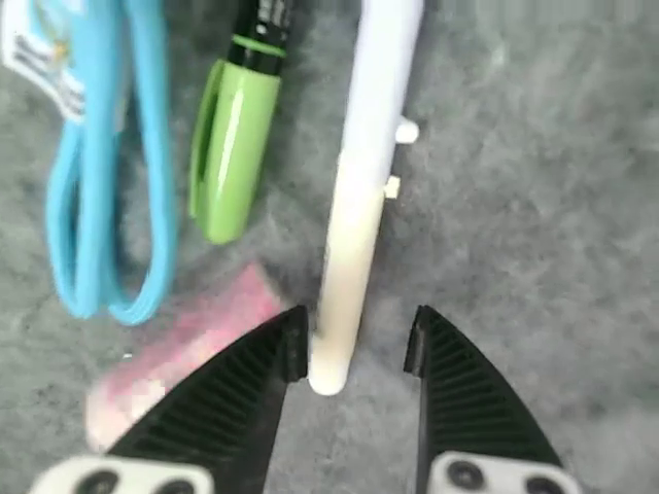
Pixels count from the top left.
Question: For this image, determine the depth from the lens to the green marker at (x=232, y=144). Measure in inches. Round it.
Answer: Maybe 4 inches.

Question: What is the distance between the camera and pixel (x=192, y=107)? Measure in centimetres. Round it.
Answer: Depth: 11 centimetres.

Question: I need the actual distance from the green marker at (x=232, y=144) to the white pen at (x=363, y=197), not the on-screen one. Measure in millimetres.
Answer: It's about 32 millimetres.

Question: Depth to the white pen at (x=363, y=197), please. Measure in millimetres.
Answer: Close to 107 millimetres.

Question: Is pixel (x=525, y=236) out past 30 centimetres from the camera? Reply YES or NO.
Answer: NO.

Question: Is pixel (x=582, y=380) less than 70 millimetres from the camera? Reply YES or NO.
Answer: NO.

